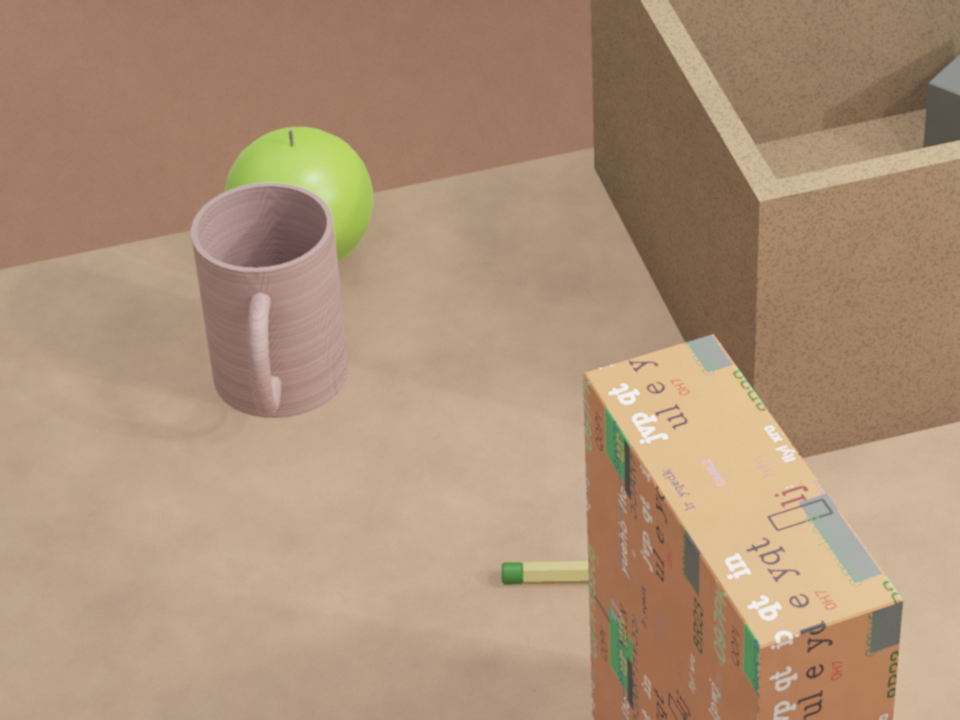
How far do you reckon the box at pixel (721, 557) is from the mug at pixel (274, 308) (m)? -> About 0.39 meters, straight-line.
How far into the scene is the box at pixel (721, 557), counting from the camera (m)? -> Close to 0.98 meters.
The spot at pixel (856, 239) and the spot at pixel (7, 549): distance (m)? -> My estimate is 0.44 meters.
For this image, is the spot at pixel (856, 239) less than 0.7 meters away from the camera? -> No
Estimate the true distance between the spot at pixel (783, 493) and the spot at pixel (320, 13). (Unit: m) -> It comes to 2.26 meters.
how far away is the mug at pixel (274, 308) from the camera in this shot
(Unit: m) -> 1.31 meters from the camera.
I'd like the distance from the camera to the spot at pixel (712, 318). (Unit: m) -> Around 1.33 meters.
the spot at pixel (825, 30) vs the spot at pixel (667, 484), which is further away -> Probably the spot at pixel (825, 30).
